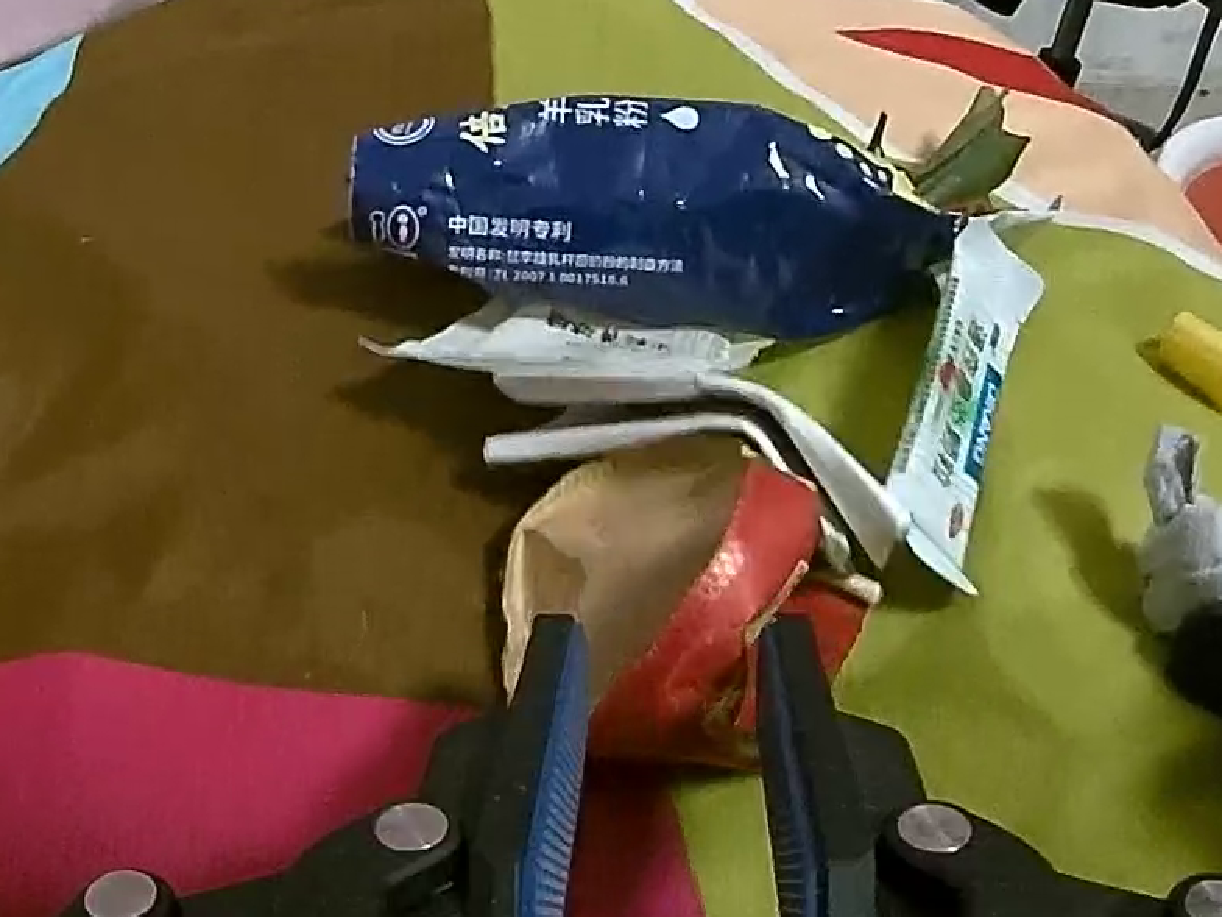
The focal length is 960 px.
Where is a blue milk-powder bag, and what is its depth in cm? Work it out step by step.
Pixel: (747, 219)
Edge pixels: (352, 178), (952, 240)
Apparent size = sqrt((952 - 352)**2 + (240 - 178)**2) = 603 px
Actual size ~ 11.9 cm
Depth = focal length * actual size / apparent size = 960 * 11.9 / 603 = 18.9 cm
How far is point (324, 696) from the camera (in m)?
0.133
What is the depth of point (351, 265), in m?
0.201
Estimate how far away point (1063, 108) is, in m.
0.284
